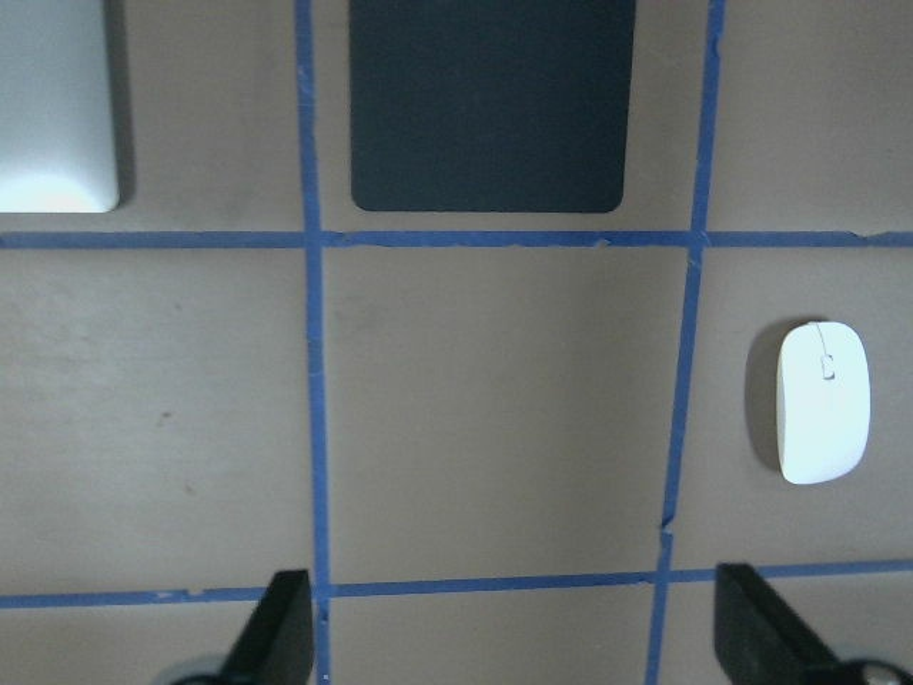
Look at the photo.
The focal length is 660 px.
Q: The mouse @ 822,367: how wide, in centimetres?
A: 6.0 cm or so.
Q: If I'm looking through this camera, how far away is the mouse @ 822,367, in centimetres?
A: I'd say 42.3 cm.
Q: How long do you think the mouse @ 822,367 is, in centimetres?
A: I make the mouse @ 822,367 about 10.8 cm.
